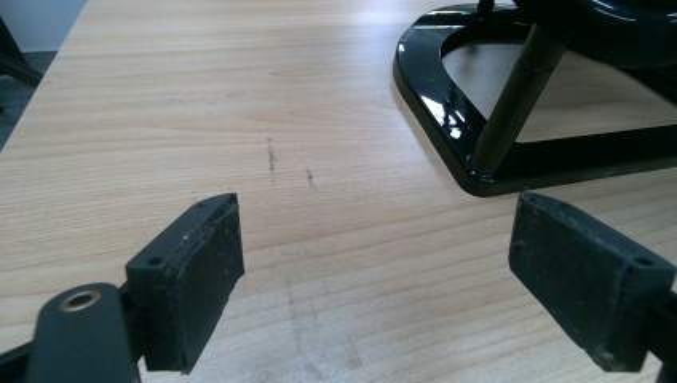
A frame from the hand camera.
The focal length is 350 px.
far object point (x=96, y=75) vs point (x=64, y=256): point (x=96, y=75)
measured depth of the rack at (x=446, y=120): 23 centimetres
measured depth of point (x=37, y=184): 19 centimetres
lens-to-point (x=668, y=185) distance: 22 centimetres
